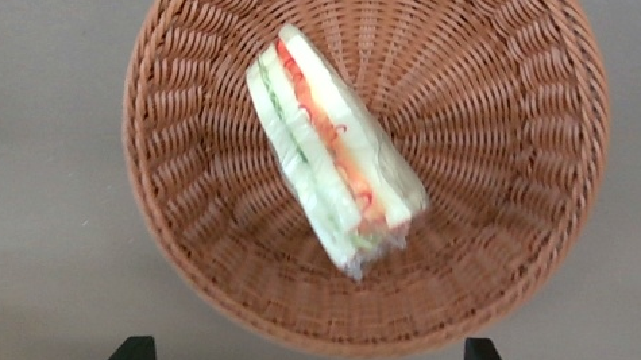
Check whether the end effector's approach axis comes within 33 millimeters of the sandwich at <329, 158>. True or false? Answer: False
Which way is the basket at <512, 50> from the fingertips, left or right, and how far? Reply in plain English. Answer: Looks like 116 millimeters to the right.
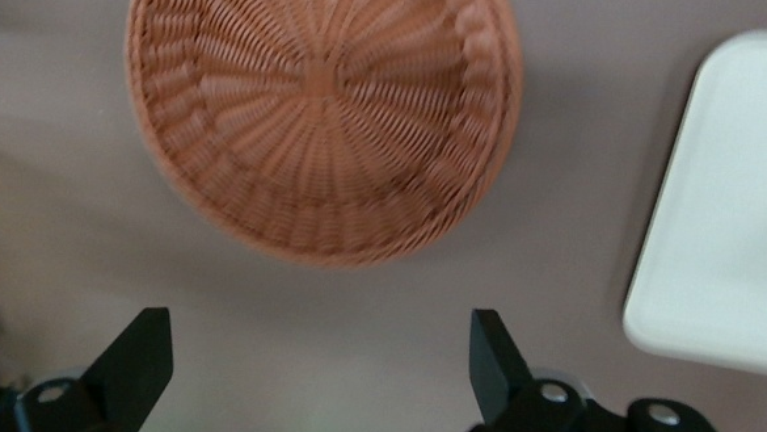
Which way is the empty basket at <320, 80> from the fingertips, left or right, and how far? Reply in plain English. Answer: Looks like 21 millimeters to the left.
